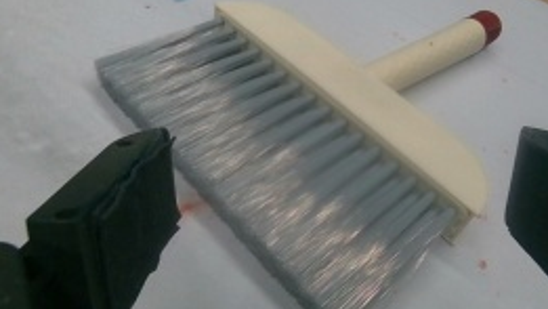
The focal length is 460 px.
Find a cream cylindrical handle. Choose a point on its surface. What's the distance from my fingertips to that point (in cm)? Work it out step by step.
Where the fingertips would meet: pixel (341, 167), depth ~ 11.2 cm
Cream cylindrical handle: pixel (446, 47), depth ~ 26.1 cm
Forward = object depth - fingertip depth = 26.1 - 11.2 = 14.9 cm
Right of the fingertips ~ 7.2 cm
Down from the fingertips ~ -6.0 cm
Total distance = sqrt(forward**2 + right**2 + down**2) = sqrt(14.9**2 + 7.2**2 + (-6.0)**2) = 17.6 cm
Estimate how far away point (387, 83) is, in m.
0.230
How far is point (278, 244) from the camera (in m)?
0.154
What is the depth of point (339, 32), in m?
0.284
